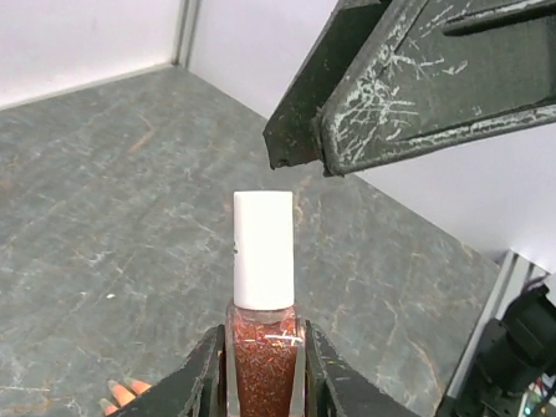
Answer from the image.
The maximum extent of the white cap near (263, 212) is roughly 3 cm.
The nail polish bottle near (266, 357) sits 12 cm from the camera.
